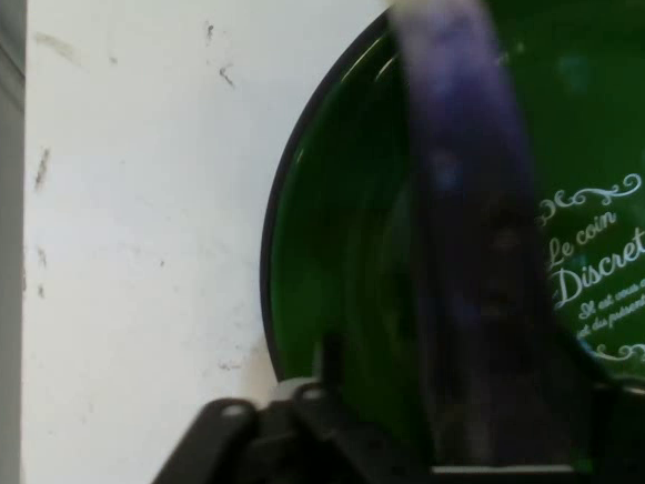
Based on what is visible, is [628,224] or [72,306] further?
[72,306]

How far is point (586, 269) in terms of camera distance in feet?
0.780

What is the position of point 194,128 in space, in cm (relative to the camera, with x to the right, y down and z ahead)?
(-5.5, -4.9, 29.1)

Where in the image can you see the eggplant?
(470, 199)

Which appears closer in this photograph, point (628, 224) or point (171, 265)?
point (628, 224)

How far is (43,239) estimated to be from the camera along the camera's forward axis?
0.316m

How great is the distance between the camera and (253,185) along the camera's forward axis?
28.3cm

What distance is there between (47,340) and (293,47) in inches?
6.94

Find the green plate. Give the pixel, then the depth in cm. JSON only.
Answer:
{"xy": [332, 256], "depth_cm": 25.6}

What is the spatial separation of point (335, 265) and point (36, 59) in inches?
6.96

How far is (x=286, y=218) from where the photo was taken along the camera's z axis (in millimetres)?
253

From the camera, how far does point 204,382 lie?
0.291m

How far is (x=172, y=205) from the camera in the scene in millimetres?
295

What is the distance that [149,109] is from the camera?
0.297 metres

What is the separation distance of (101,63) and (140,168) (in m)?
0.051

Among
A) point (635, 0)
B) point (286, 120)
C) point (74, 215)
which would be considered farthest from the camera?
point (74, 215)

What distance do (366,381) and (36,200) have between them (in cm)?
17.9

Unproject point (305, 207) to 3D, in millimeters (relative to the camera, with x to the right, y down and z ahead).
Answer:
(-6, -13, 252)

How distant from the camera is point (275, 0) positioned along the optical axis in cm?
27.7
